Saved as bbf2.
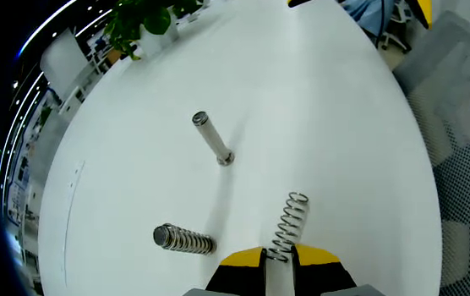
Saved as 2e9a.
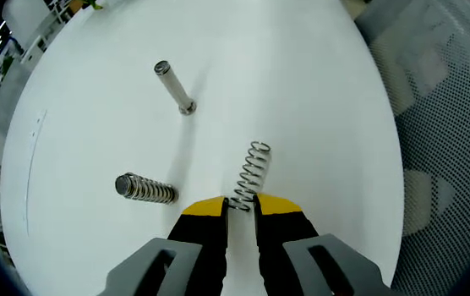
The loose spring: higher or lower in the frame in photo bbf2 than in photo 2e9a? Lower.
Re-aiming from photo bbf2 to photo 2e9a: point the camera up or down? Down.
